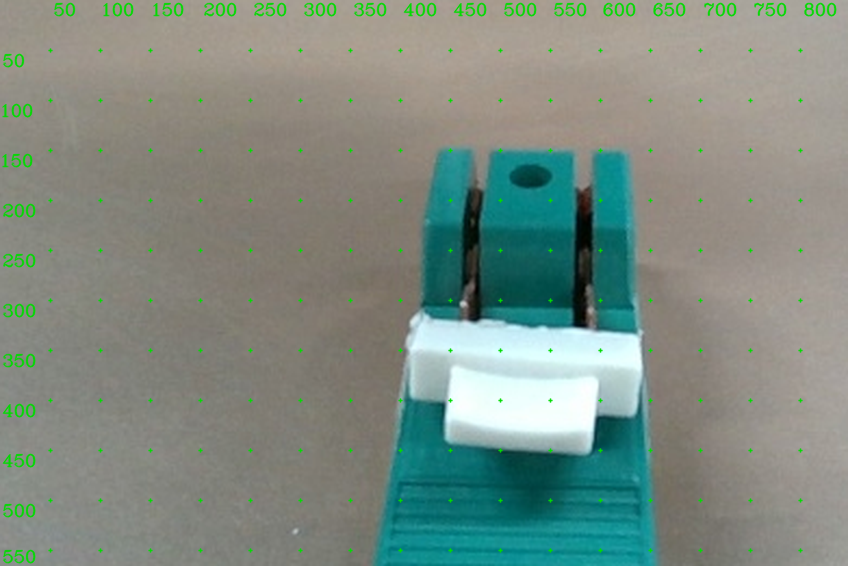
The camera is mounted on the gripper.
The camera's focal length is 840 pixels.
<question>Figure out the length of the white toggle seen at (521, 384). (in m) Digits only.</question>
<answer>0.02</answer>
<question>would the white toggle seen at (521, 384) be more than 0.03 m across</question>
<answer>No</answer>
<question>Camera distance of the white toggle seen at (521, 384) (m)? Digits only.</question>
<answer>0.13</answer>
